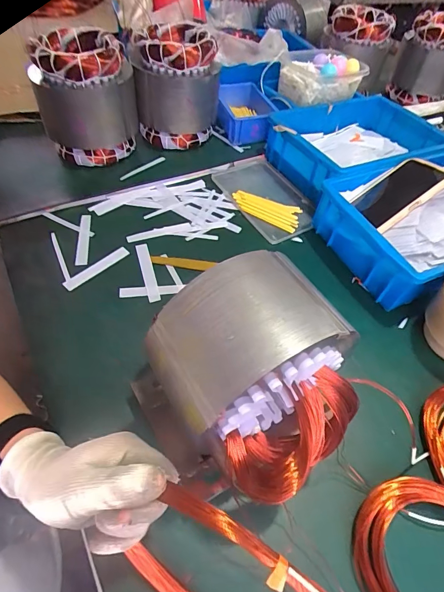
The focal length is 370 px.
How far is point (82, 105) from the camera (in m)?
0.524
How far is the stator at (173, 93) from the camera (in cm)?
66.3
